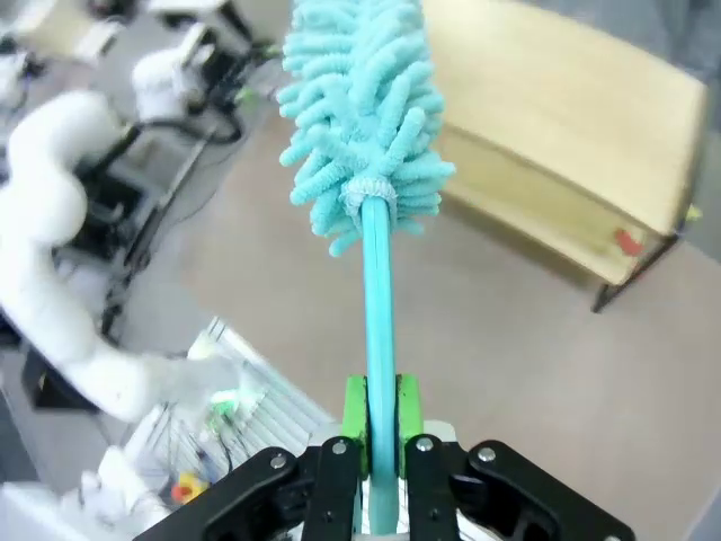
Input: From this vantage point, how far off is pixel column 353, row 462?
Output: 9.7 centimeters
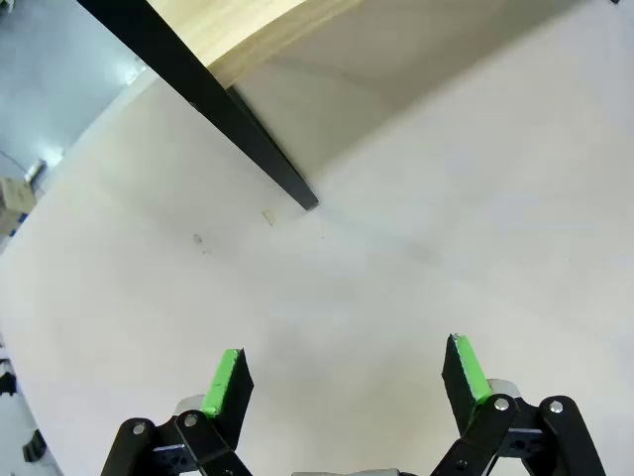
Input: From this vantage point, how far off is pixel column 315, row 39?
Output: 28.3 centimeters
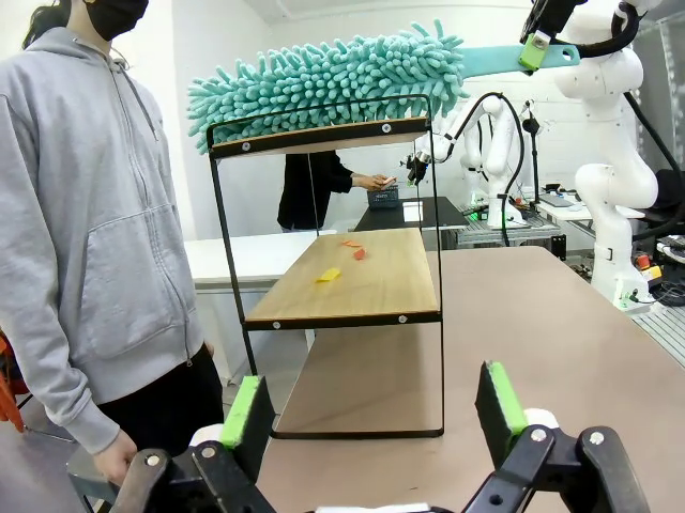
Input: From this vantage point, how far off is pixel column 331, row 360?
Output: 61.1 centimeters
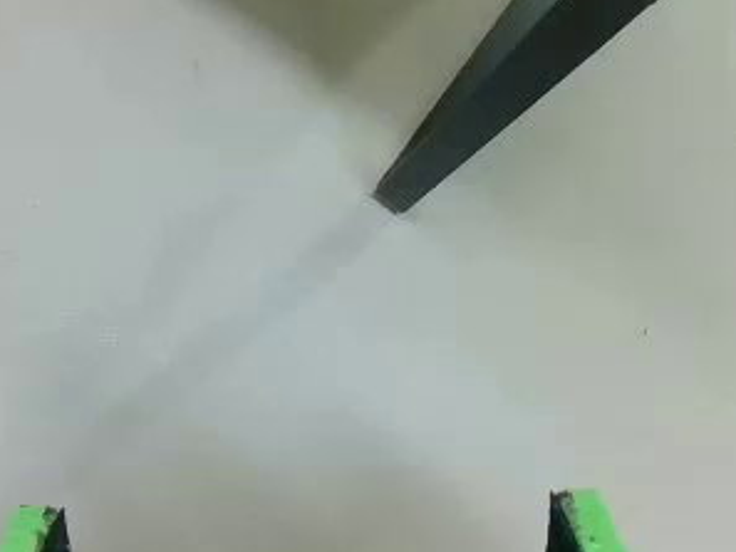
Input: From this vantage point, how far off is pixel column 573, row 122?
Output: 29.2 centimeters
